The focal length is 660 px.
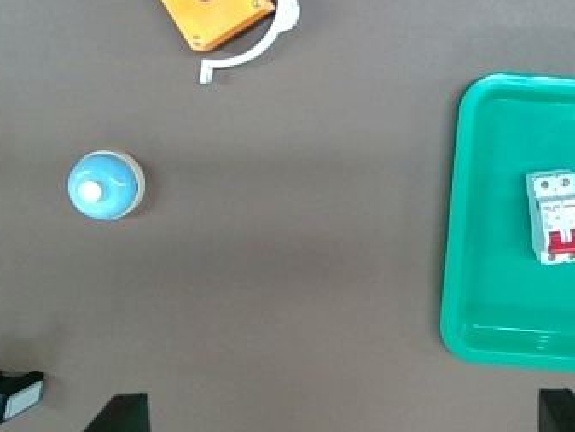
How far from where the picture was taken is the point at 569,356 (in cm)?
58.1

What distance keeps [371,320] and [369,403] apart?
0.282 ft

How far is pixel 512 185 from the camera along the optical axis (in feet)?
1.898

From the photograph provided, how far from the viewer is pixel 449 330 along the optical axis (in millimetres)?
597

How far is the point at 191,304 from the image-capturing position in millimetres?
664

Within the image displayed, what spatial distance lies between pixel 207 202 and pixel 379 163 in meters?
0.166

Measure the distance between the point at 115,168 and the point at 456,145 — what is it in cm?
30.2

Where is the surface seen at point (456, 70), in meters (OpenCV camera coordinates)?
(0.150, -0.129, 0.567)

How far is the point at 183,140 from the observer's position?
2.059 ft

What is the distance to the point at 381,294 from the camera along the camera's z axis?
0.627 meters

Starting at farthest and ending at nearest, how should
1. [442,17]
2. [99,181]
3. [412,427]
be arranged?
[412,427]
[99,181]
[442,17]

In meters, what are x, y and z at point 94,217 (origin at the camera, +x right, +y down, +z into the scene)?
(-0.171, 0.000, 0.630)

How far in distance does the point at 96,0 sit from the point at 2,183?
0.197m

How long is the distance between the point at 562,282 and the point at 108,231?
431 millimetres

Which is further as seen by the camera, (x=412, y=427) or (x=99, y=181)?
(x=412, y=427)

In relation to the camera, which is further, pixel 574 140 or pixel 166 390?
pixel 166 390

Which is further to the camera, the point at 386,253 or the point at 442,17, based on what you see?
the point at 386,253

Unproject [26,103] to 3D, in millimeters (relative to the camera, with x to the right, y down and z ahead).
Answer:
(-239, -106, 647)

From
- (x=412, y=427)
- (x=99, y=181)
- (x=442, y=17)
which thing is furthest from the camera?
(x=412, y=427)

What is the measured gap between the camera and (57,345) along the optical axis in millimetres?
699

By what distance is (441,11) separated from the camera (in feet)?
1.828

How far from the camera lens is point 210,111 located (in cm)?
61.7

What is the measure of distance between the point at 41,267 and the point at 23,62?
0.641 feet
